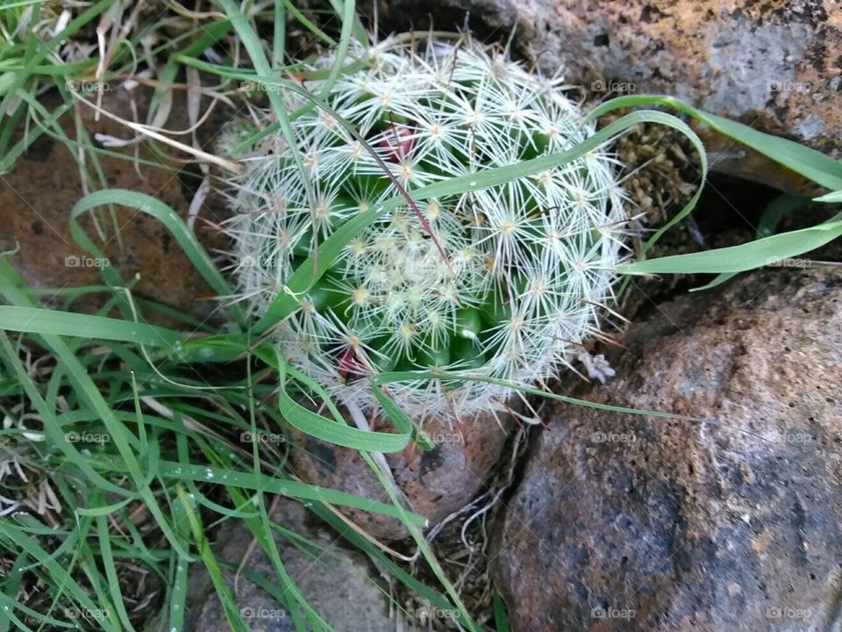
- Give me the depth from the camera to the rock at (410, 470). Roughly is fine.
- 22 cm
